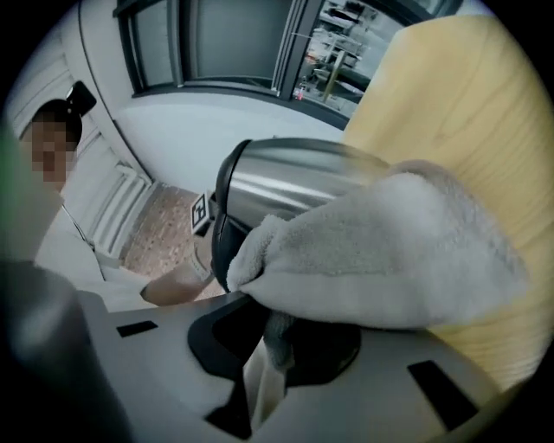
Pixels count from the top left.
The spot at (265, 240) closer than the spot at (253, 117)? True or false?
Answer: true
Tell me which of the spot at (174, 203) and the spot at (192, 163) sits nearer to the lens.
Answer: the spot at (192, 163)
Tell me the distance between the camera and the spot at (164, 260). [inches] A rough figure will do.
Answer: 45 inches
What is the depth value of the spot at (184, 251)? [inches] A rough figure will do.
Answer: 49 inches
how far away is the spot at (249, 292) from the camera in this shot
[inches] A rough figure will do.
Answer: 3 inches
